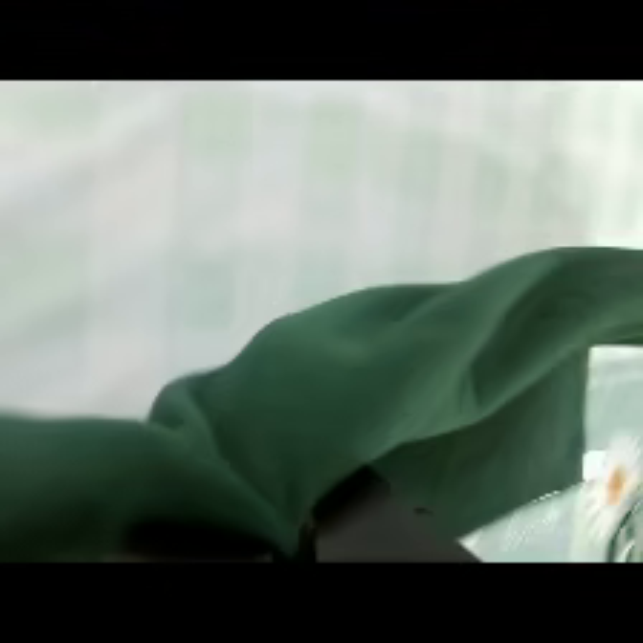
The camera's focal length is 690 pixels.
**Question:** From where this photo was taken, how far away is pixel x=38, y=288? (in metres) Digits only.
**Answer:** 0.277

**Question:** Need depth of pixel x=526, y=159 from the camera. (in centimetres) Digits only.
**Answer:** 49.9

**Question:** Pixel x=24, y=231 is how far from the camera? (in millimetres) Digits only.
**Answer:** 270

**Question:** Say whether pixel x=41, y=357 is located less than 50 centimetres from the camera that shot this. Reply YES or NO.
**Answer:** YES

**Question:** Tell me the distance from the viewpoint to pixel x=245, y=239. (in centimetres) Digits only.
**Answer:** 34.2

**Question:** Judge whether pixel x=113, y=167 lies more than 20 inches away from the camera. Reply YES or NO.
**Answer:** NO

